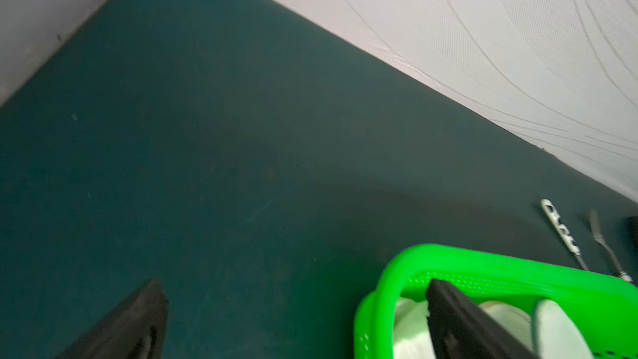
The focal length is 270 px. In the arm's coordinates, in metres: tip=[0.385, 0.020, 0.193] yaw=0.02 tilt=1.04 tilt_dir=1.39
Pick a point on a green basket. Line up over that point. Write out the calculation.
Green basket: pixel (610, 325)
Where the gripper would land: (233, 307)
Offset right in the image ≈ 0.419 m
Offset up in the image ≈ -0.016 m
Image right, in the arm's axes = (cos(yaw), sin(yaw)) = (cos(0.02), sin(0.02)) = (1.000, 0.020)
Image up, in the arm's axes = (-sin(yaw), cos(yaw)) = (-0.020, 1.000)
Move = offset right * image right + offset up * image up = 0.419 * (1.000, 0.020) + (-0.016) * (-0.020, 1.000) = (0.419, -0.008) m
Goal = tip + move = (0.385, 0.020) + (0.419, -0.008) = (0.804, 0.012) m
Distance to move = sqrt(0.419^2 + (-0.008)^2) = 0.419 m
Lined up before the move (within 0.02 m)? 0.419 >= 0.02, so no
